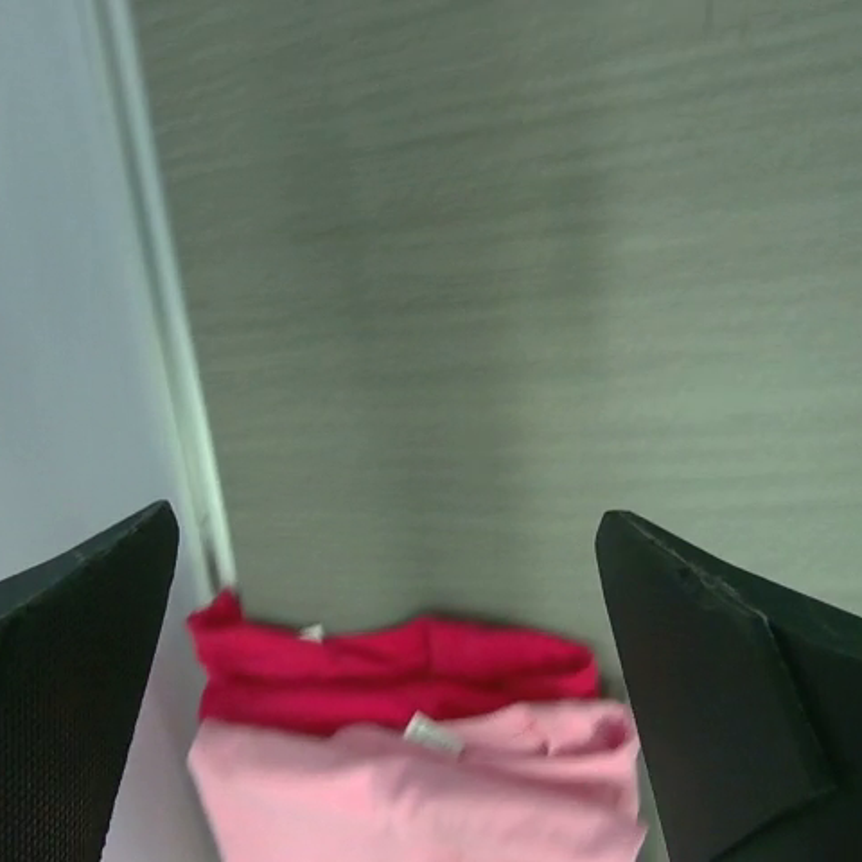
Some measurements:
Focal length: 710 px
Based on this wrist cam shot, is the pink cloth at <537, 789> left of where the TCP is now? nope
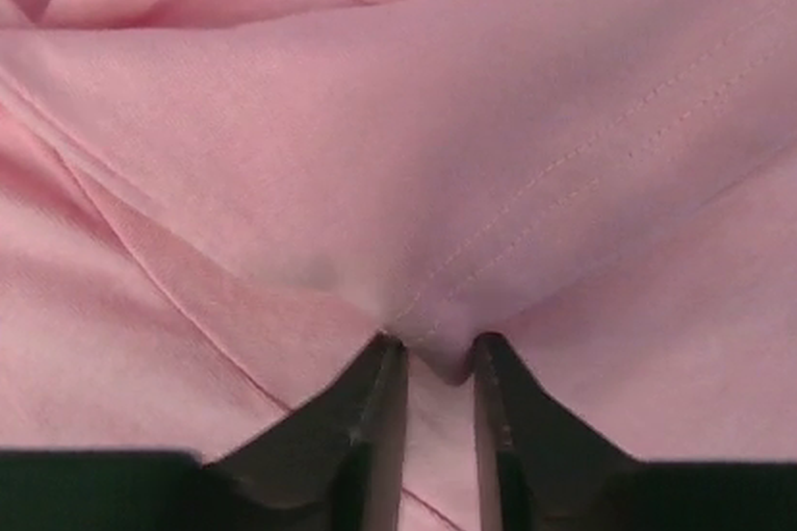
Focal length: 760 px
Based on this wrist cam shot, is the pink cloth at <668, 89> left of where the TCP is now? nope
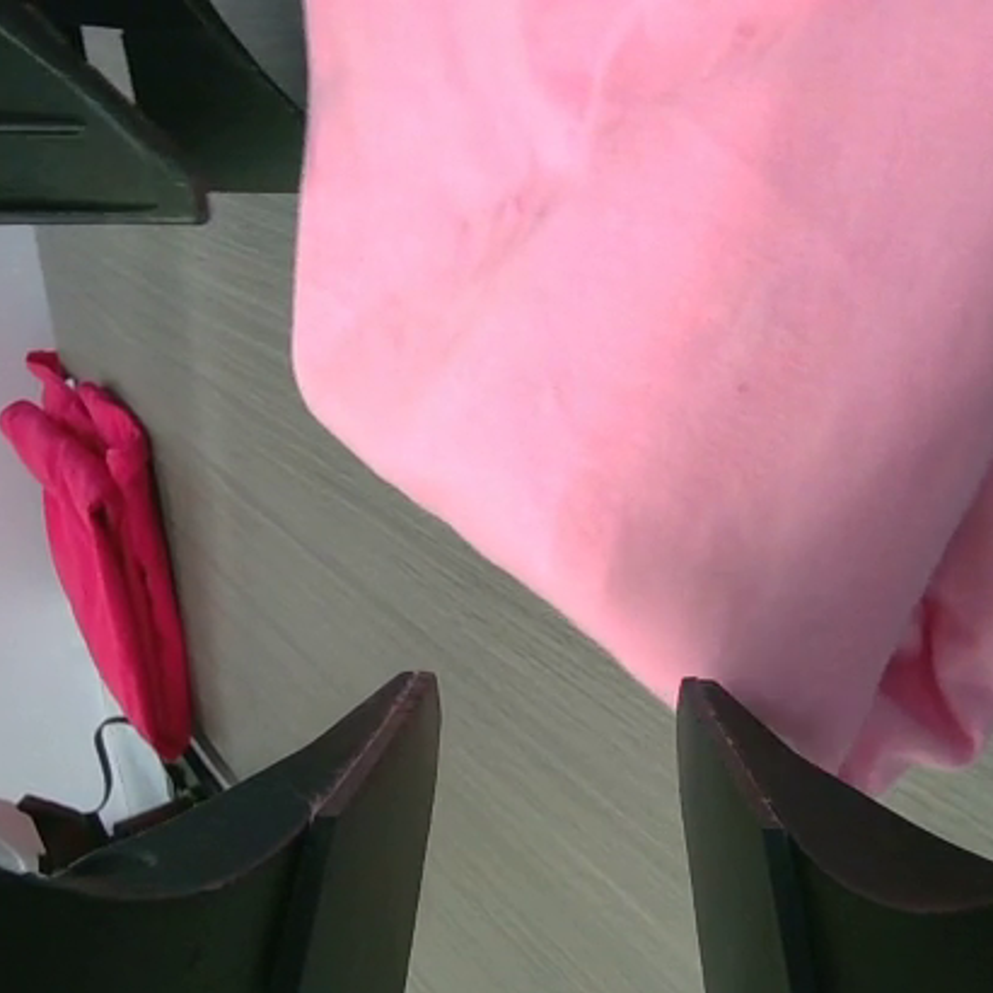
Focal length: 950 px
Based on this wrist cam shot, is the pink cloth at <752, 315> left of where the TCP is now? nope
